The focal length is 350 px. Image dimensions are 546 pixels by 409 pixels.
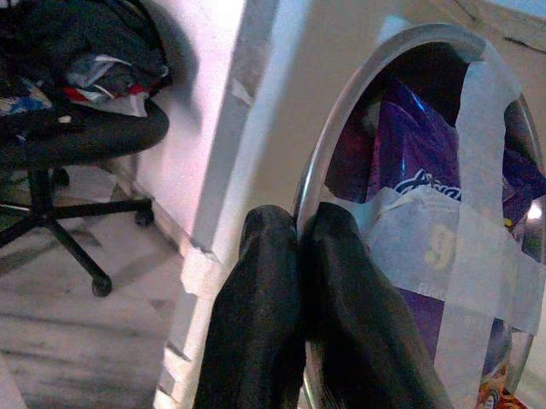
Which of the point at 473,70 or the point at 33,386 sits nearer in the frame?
the point at 473,70

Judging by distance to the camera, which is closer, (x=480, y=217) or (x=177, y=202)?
(x=480, y=217)

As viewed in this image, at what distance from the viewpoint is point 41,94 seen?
0.61m

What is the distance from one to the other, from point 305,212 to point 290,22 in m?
0.10

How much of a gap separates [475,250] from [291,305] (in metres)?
0.09

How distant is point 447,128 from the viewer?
0.13m

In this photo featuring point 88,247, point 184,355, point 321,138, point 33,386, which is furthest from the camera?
point 88,247

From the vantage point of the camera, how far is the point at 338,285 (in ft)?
0.21

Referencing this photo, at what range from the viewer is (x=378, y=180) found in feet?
0.40

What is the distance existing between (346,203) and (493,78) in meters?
0.08

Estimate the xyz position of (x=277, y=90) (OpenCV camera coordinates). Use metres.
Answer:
(0.003, -0.051, 0.160)

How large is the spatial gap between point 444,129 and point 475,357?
82 millimetres

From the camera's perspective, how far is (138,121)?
0.74 meters

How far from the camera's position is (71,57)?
66.1cm

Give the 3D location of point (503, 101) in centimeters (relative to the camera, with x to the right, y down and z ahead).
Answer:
(9.5, -4.0, 14.1)

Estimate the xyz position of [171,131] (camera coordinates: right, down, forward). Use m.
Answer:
(-0.281, -0.191, 0.961)

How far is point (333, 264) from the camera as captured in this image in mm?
68

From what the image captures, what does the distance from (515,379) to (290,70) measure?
0.614ft

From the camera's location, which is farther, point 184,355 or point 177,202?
point 177,202

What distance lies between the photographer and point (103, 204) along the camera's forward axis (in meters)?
1.03

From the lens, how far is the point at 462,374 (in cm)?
12.0

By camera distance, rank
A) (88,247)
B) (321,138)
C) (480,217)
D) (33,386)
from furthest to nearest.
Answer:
(88,247) > (33,386) > (480,217) > (321,138)

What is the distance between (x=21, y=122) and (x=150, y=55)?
28.7 cm
